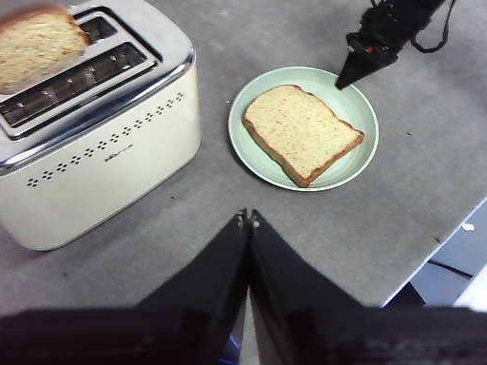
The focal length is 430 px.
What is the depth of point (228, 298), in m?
0.091
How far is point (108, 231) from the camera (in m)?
0.515
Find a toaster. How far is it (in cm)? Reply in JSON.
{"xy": [57, 155], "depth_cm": 38.0}
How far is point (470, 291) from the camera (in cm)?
49.2
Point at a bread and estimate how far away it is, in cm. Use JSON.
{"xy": [292, 124], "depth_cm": 59.9}
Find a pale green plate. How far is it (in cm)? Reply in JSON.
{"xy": [349, 104], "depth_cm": 64.5}
